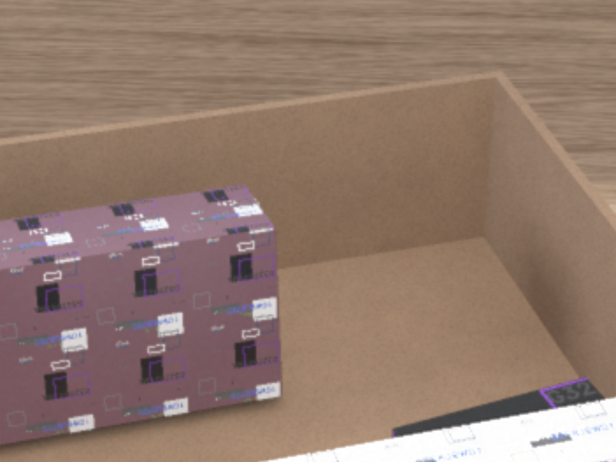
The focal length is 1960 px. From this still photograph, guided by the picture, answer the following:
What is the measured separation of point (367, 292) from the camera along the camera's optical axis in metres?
1.212

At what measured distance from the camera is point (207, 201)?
110.1 centimetres

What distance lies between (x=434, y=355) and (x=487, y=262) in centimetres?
10.5

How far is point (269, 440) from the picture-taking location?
3.582ft

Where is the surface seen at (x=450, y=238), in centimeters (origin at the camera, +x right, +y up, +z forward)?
(9.1, -0.4, 125.8)

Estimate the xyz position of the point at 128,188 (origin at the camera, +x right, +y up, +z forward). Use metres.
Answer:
(-0.106, 0.025, 1.166)

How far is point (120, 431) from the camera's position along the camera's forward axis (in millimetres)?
1096

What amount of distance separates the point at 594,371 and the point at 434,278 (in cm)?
14.3

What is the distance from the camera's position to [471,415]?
1.002 m

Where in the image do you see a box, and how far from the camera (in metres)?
[111, 315], 1.058 metres

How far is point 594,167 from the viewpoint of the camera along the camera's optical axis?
9.616 feet

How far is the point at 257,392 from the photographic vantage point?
3.621ft

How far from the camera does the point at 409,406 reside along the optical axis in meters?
1.119
